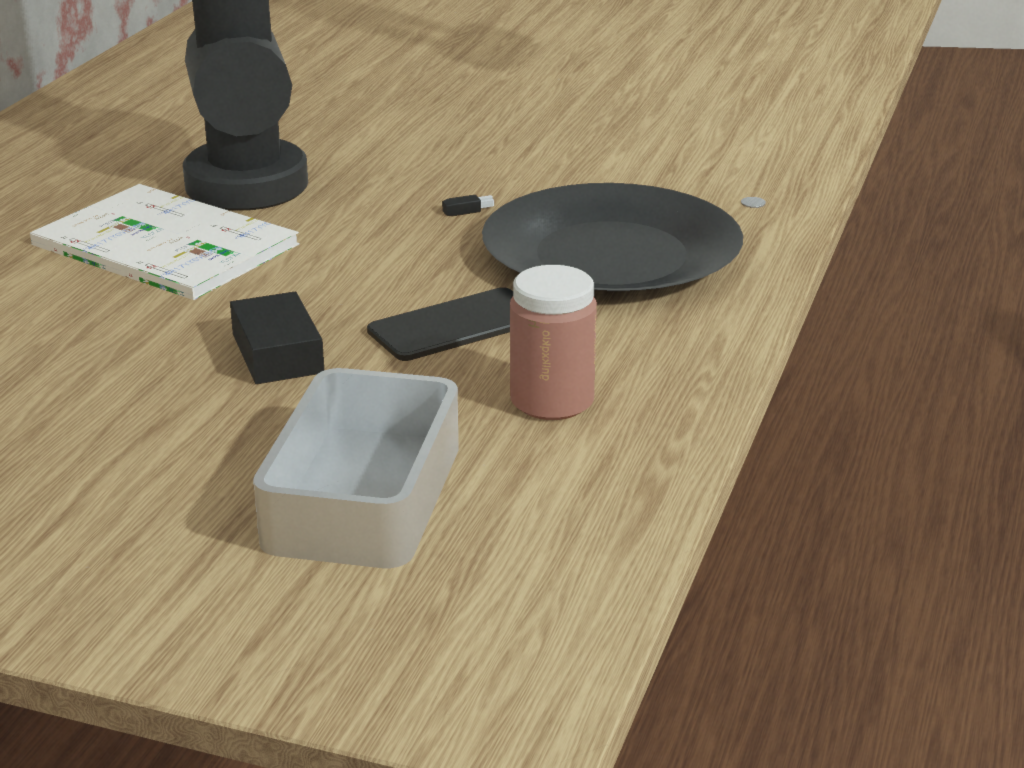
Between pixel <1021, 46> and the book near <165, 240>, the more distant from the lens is pixel <1021, 46>.
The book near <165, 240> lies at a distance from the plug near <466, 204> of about 0.31 m.
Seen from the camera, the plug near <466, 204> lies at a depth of 1.75 m.
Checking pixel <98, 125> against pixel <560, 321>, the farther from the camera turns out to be pixel <98, 125>.
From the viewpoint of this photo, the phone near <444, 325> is 1.52 m away.
